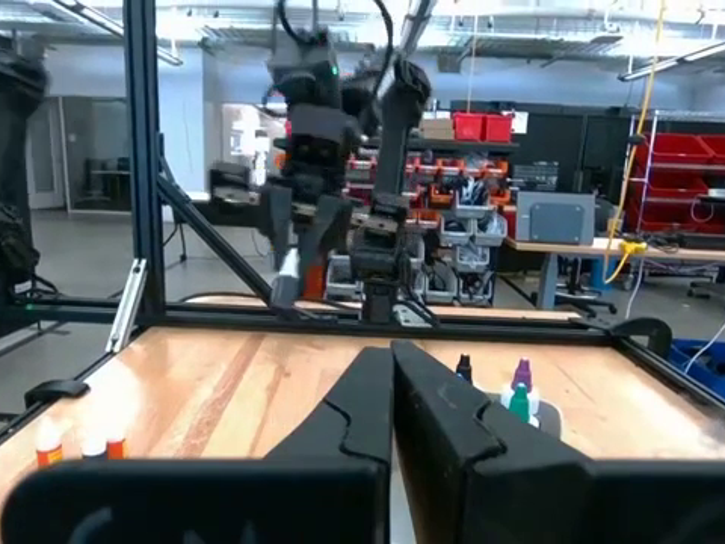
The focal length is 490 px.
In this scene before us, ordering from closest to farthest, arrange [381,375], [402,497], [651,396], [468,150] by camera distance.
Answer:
1. [381,375]
2. [402,497]
3. [651,396]
4. [468,150]

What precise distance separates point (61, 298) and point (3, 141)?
10.10 inches

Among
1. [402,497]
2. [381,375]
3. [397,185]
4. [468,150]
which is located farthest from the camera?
[468,150]

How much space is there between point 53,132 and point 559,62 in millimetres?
4932

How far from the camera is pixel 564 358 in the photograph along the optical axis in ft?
2.341

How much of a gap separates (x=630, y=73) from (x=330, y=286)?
4135 mm

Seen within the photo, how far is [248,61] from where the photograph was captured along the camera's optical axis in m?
4.824

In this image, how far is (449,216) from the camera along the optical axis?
229.2 cm

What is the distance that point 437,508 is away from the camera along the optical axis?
7.2cm

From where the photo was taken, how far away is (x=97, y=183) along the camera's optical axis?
15.568 ft

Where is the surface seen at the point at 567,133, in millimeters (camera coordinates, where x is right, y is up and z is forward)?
(1562, 1059, 3809)

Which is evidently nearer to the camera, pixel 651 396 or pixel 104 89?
pixel 651 396

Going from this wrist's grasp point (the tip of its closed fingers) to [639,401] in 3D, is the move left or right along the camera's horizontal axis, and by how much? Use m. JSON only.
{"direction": "right", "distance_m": 0.323}

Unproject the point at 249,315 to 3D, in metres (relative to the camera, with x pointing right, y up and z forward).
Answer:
(-0.181, -0.069, 0.778)

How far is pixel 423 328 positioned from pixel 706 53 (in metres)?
5.506

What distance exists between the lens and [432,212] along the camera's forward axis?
2307 mm

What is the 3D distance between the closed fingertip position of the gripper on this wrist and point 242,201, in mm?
369

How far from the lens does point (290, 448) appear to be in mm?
61

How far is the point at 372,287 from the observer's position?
2.480ft

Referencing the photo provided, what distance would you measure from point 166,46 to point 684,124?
16.057 feet

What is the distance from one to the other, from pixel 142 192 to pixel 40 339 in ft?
8.861

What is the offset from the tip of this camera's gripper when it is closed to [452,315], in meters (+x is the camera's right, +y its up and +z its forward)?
(0.144, -0.054, 0.725)

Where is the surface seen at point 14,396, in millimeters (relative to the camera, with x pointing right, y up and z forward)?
(-1583, -566, 2142)

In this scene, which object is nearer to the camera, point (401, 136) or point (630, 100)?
point (401, 136)

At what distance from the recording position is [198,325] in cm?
75.4

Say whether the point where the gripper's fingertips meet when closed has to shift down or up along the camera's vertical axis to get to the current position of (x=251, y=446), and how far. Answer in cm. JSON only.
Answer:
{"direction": "down", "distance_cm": 14.5}

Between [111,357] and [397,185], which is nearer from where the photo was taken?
[111,357]
